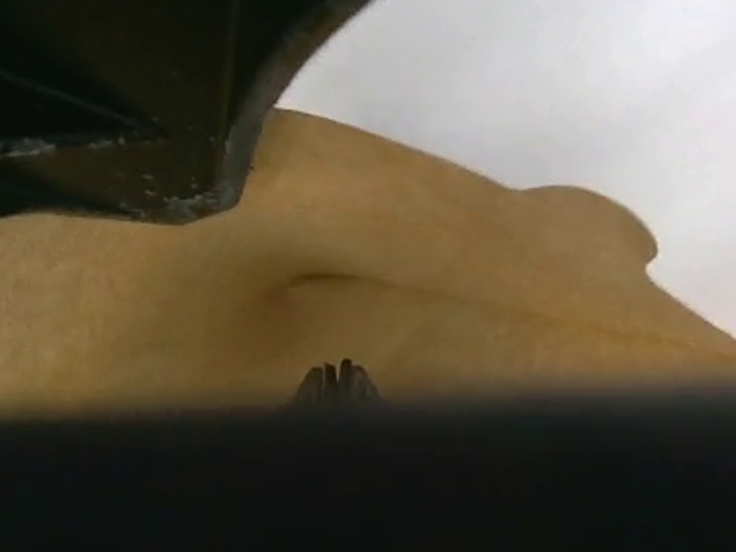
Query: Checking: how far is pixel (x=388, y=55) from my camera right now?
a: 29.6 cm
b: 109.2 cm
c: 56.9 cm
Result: a
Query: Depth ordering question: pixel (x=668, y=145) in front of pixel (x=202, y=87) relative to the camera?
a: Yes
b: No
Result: b
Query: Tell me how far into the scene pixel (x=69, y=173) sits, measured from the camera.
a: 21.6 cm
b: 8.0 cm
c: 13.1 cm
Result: b
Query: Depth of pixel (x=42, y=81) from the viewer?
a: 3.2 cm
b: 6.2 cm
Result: b
